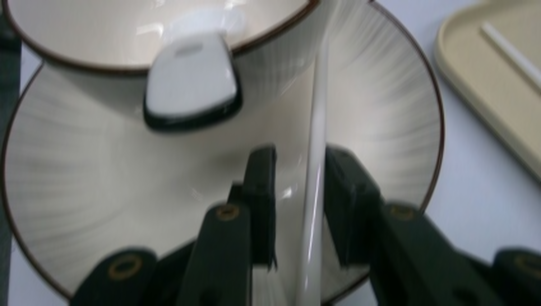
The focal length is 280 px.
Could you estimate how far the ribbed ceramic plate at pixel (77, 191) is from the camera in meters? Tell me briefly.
The ribbed ceramic plate at pixel (77, 191) sits about 0.120 m away.
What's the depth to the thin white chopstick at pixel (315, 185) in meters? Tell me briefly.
Close to 0.081 m.
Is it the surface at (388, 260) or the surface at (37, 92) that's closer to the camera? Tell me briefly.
The surface at (388, 260), I think.
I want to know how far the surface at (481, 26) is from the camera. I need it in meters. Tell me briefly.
It's 0.163 m away.
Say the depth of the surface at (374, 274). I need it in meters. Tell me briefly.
0.069 m, roughly.
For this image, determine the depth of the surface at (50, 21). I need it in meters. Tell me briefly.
The depth is 0.099 m.
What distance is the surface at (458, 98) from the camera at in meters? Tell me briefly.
Roughly 0.147 m from the viewpoint.
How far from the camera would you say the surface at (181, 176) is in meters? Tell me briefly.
0.129 m, roughly.
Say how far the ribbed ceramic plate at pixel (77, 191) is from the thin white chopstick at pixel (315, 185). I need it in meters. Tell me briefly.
approx 0.106 m
